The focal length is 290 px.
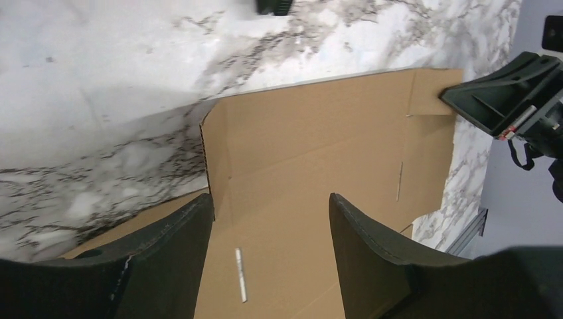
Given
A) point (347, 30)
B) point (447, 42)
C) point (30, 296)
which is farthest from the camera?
point (447, 42)

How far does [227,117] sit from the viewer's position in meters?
0.20

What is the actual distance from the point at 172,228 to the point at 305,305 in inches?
10.35

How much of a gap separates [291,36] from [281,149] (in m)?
0.09

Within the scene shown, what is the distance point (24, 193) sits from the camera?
13.6 cm

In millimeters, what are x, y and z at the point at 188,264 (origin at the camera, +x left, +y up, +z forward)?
(36, -38, 107)

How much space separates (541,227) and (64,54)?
92.7cm

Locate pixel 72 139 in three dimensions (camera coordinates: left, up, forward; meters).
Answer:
(0.107, 0.012, 0.143)

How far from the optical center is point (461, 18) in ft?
1.29

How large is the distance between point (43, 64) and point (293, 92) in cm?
15.3

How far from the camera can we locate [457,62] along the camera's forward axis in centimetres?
42.2

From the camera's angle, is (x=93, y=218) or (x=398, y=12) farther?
(x=398, y=12)

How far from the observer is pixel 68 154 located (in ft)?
0.47

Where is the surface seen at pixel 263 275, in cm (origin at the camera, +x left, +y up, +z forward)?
(1.8, -10.2, 25.9)

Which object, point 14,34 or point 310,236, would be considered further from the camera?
point 310,236

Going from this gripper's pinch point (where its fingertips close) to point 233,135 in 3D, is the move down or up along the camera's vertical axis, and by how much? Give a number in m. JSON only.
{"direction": "up", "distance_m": 0.038}

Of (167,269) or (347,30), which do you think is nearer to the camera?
(167,269)

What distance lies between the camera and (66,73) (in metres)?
0.14

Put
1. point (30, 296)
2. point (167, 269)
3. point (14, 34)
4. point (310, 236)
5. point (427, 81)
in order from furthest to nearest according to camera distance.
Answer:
point (427, 81), point (310, 236), point (14, 34), point (167, 269), point (30, 296)

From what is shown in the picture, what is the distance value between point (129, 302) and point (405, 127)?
35.7 cm

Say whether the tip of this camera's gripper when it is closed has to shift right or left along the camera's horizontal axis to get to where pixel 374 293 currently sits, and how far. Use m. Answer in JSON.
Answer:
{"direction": "right", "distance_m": 0.031}

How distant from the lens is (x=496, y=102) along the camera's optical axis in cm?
34.5

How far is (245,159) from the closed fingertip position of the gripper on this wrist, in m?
0.07

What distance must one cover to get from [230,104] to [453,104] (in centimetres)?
28.8

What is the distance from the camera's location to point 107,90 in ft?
0.48

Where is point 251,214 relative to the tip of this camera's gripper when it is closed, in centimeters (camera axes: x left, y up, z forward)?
(1.9, -2.3, 8.3)

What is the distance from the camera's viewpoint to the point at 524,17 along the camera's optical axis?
571 mm
